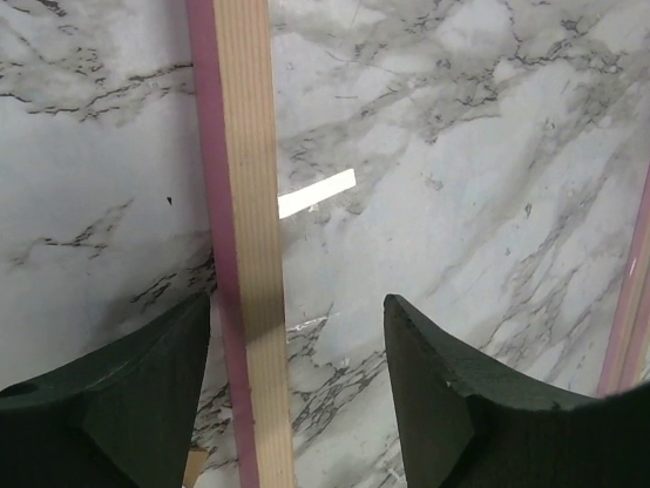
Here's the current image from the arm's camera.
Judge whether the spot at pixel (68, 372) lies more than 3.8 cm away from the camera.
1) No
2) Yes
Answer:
2
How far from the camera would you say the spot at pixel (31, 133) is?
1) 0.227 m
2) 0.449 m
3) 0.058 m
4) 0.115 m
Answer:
4
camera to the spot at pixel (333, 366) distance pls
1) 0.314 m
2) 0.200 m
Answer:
2
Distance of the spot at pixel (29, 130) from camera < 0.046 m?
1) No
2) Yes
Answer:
1
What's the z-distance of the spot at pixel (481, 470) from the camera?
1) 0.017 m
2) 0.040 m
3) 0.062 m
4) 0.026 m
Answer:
3
